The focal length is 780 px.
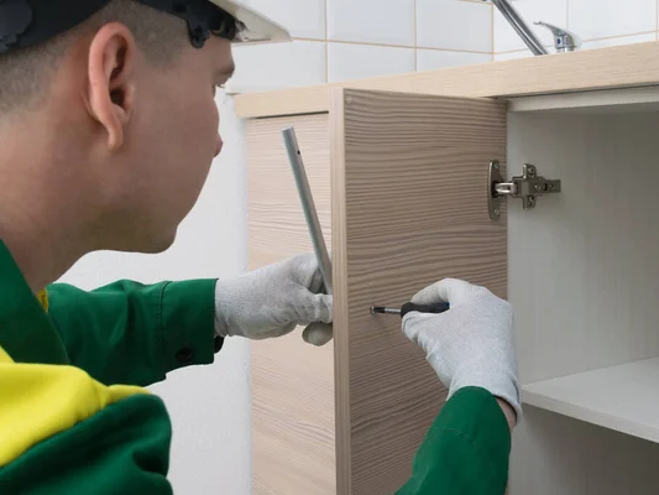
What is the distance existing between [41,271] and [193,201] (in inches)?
4.6

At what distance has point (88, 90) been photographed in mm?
459

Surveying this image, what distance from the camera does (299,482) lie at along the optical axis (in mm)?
1058

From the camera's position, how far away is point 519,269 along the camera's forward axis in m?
0.81

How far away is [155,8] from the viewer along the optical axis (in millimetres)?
495

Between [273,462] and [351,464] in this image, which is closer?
[351,464]

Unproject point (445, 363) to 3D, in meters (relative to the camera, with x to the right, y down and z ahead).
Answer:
(0.10, 0.10, 0.65)

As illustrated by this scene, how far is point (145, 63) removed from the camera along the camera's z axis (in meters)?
0.49

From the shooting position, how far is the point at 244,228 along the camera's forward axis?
117 centimetres

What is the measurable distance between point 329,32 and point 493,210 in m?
0.64

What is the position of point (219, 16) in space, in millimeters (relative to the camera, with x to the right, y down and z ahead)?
(-77, -162, 550)

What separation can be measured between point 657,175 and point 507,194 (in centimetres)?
29

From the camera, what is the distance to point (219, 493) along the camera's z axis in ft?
3.85

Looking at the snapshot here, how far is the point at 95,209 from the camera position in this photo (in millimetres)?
503

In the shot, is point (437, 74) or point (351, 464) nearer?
point (351, 464)

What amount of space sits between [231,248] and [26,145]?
71 centimetres

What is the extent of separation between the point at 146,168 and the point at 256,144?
0.61 meters

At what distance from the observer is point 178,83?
513 mm

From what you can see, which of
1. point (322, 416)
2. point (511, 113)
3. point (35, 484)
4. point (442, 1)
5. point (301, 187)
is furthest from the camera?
point (442, 1)

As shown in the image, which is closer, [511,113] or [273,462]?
[511,113]

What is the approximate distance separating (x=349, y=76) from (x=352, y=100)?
2.38ft

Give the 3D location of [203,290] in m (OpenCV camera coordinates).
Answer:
(-0.13, 0.04, 0.81)

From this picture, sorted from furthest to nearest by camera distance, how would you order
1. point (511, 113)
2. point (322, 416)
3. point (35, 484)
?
point (322, 416)
point (511, 113)
point (35, 484)
